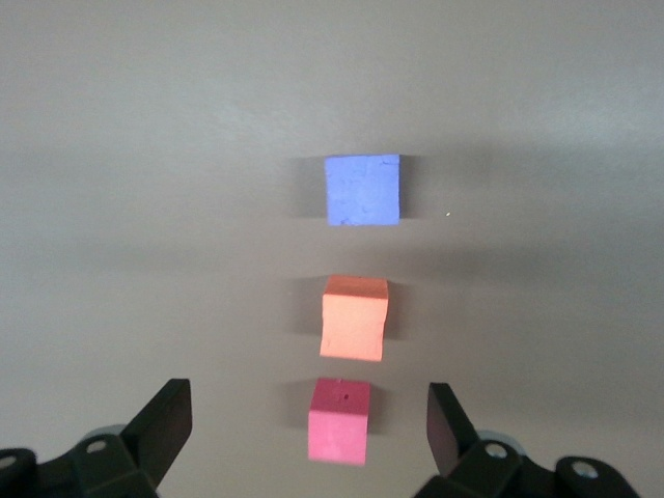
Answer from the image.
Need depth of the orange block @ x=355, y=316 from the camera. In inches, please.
about 14.6in
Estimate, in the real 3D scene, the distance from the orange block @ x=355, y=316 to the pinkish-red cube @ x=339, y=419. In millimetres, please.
about 113mm
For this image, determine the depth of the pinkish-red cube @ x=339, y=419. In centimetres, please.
about 40.2cm
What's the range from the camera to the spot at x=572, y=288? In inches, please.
about 15.8in
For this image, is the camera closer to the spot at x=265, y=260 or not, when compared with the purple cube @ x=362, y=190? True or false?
false
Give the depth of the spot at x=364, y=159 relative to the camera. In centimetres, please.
about 33.3cm
